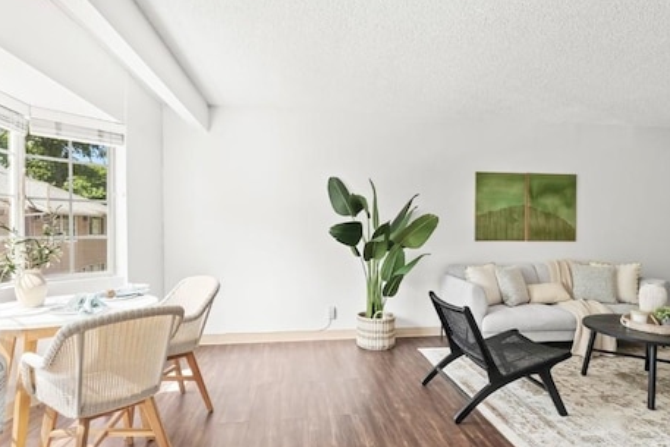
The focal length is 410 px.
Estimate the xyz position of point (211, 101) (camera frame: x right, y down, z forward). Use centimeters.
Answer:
(-122, -121, 436)

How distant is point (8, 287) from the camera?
2872 mm

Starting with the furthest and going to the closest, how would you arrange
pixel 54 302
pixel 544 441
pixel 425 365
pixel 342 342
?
pixel 342 342, pixel 425 365, pixel 54 302, pixel 544 441

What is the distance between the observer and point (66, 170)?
11.7 ft

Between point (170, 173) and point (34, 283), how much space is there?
221 centimetres

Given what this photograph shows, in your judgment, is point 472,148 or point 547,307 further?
point 472,148

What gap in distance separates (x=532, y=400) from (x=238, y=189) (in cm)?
338

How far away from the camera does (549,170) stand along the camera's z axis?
15.6ft

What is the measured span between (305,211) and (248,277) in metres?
0.93

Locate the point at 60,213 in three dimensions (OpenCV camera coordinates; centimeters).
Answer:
(-218, -7, 351)

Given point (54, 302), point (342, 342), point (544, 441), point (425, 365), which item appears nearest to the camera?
point (544, 441)

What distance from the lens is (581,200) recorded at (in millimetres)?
4787

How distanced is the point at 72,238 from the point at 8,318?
5.29ft

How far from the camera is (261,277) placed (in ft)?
14.7

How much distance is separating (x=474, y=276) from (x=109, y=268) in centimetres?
344

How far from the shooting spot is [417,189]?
15.3ft

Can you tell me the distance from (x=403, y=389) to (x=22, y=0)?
3.43 meters

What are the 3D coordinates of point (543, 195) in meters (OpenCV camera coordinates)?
(2.48, -0.32, 4.74)

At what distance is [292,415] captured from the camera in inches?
103

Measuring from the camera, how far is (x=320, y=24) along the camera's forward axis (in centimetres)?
267

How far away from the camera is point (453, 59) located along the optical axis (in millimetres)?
3120

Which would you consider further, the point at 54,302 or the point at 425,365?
the point at 425,365

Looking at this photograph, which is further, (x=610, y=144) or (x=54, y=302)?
(x=610, y=144)
